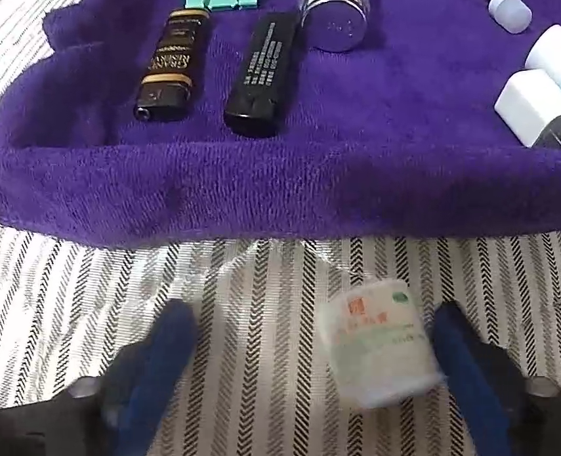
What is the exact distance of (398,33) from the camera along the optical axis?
19.4 cm

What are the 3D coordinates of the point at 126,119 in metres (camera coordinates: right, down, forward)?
(-0.066, -0.045, 0.157)

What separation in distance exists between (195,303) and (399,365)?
0.219 ft

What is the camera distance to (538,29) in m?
0.208

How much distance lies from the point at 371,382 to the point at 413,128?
0.108 m

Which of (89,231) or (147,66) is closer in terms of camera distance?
(89,231)

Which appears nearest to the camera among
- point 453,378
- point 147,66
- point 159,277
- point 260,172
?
point 453,378

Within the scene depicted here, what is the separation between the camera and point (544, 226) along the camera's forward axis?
134 mm

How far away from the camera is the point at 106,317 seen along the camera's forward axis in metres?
0.124

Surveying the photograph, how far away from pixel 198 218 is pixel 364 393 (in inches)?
2.75

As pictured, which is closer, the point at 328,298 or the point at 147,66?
the point at 328,298

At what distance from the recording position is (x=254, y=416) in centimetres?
10.9

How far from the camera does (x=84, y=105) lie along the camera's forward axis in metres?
0.144

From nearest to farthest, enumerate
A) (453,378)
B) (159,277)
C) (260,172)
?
1. (453,378)
2. (260,172)
3. (159,277)

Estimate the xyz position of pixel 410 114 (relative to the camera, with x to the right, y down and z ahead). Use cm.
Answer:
(5.5, -4.8, 16.2)

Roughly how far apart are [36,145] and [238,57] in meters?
0.104

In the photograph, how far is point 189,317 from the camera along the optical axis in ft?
0.375

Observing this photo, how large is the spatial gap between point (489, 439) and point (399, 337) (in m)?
0.034

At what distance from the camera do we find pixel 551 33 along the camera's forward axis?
15.3 cm

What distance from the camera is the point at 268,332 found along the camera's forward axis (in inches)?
4.83

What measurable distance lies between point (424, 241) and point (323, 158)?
5.4 centimetres

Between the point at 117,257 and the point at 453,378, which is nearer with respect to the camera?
the point at 453,378

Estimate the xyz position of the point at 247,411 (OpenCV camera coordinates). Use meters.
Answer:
(-0.010, 0.054, 0.110)
